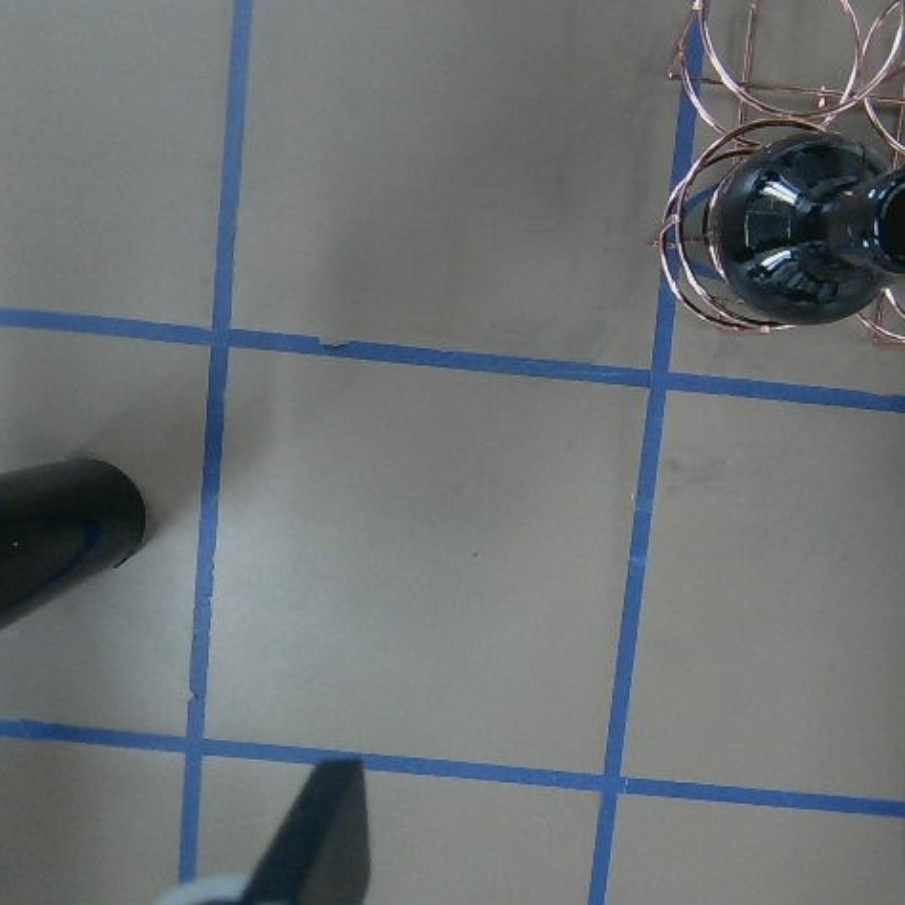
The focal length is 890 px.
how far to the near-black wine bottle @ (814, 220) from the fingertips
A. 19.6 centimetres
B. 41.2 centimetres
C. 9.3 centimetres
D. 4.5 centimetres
A
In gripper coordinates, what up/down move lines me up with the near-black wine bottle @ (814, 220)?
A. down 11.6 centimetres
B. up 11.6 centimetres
B
